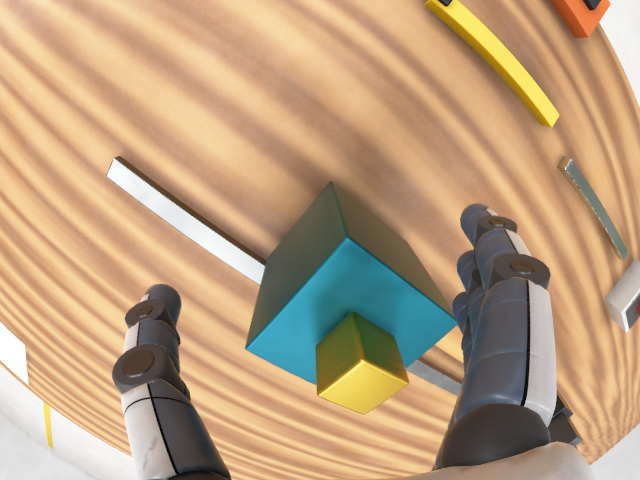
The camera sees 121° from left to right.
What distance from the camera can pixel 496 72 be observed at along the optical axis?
235 mm

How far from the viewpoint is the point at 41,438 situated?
242.1 cm

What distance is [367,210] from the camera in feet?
0.877

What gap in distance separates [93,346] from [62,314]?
0.072 metres

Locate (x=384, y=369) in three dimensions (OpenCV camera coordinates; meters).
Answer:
(0.032, 0.063, 0.137)

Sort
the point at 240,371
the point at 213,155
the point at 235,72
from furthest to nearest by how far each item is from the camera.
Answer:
the point at 240,371, the point at 213,155, the point at 235,72

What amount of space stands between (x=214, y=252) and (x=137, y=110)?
6.50 inches

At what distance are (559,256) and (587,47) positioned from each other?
281 millimetres

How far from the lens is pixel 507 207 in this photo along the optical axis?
29.5cm

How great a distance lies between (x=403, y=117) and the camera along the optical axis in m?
0.256

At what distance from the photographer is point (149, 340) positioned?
0.300ft

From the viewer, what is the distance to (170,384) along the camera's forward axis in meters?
0.080

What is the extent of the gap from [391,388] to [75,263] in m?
0.397

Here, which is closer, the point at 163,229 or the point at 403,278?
the point at 403,278

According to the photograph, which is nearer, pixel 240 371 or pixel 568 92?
pixel 568 92

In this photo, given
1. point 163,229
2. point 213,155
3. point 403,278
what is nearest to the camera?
point 403,278

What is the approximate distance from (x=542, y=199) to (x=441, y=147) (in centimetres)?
15.5

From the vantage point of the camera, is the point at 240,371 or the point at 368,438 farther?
the point at 368,438

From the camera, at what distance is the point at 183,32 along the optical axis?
8.41 inches

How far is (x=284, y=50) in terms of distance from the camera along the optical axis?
0.228m

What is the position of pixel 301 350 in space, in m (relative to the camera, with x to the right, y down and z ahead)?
(-0.012, 0.069, 0.181)

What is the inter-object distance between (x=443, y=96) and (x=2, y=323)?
83.1 cm

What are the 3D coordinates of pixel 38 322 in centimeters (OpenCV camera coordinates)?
(-48.9, 14.3, 35.1)
